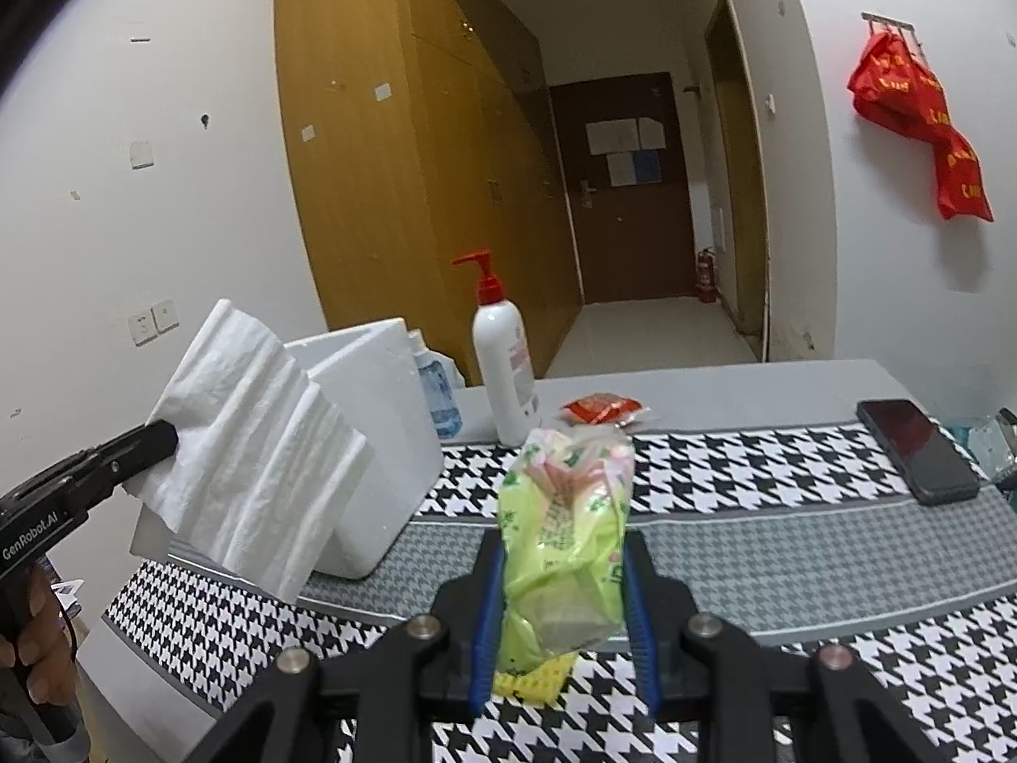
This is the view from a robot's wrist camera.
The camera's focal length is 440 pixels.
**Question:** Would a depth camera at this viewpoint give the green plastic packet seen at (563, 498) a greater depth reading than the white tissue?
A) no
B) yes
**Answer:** A)

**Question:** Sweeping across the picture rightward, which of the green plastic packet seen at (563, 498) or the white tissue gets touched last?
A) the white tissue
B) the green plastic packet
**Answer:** B)

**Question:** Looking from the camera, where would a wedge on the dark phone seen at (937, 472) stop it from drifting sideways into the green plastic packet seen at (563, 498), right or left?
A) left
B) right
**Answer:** A)

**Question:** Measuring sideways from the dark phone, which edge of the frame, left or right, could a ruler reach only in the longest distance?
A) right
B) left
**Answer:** B)

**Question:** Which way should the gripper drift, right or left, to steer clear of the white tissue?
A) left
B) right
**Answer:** B)

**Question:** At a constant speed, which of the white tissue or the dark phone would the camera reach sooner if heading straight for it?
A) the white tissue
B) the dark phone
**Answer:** A)

